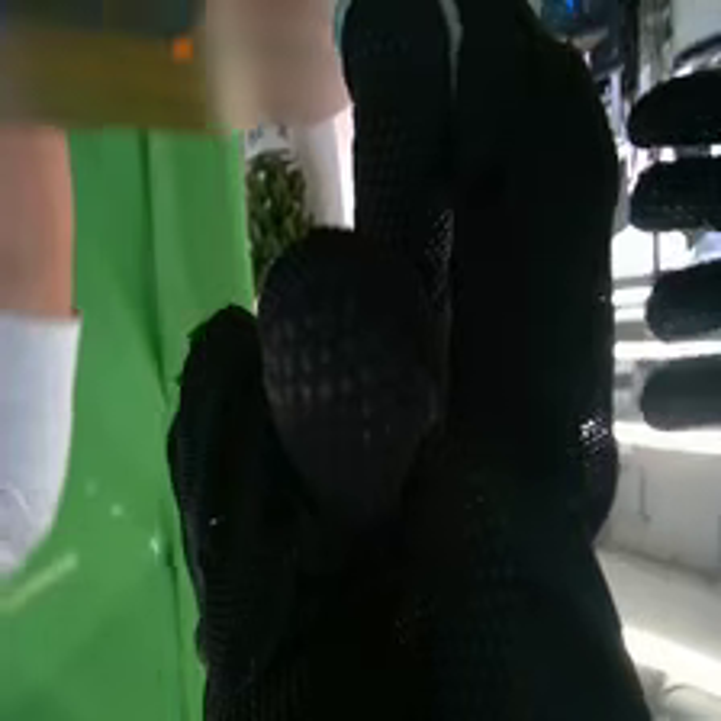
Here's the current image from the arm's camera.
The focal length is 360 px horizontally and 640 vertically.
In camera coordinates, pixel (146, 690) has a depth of 1.06 m.
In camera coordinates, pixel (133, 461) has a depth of 1.05 m.
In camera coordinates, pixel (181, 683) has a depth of 1.15 m.
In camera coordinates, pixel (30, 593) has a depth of 0.84 m.
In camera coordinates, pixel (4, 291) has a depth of 0.48 m.
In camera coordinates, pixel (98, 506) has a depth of 0.97 m.
